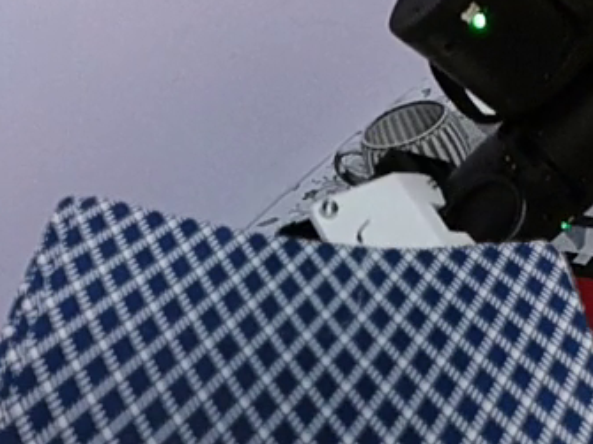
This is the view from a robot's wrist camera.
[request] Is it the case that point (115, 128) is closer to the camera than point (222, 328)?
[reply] No.
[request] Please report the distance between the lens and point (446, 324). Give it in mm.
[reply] 62 mm.
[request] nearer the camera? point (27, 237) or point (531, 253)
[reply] Point (531, 253).
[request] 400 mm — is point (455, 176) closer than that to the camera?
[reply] Yes.
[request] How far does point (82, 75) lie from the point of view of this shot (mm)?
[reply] 548 mm.
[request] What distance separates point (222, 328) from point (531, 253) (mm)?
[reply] 38 mm.
